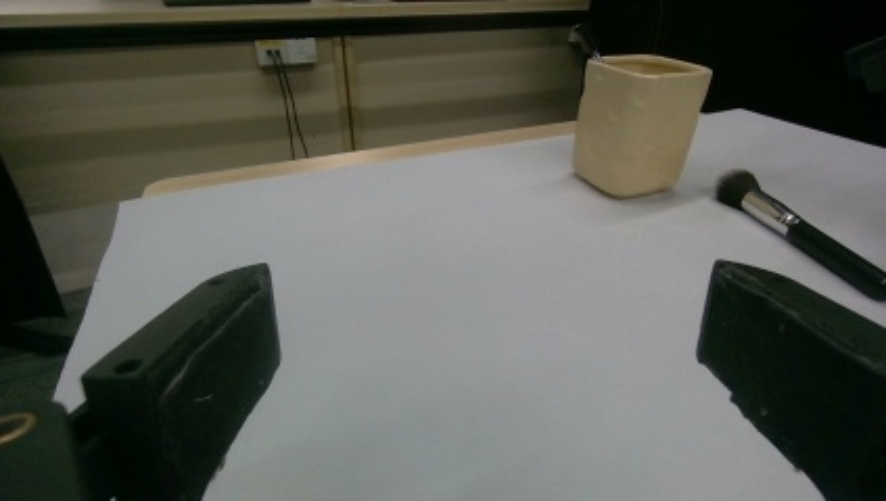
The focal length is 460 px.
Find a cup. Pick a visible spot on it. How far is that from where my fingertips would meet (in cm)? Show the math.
Where the fingertips would meet: pixel (482, 281), depth ~ 11.4 cm
Cup: pixel (638, 124), depth ~ 36.7 cm
Forward = object depth - fingertip depth = 36.7 - 11.4 = 25.3 cm
Right of the fingertips ~ 14.8 cm
Down from the fingertips ~ -11.1 cm
Total distance = sqrt(forward**2 + right**2 + down**2) = sqrt(25.3**2 + 14.8**2 + (-11.1)**2) = 31.3 cm
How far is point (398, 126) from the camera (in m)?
1.638
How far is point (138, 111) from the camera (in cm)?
125.7
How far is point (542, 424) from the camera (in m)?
0.211
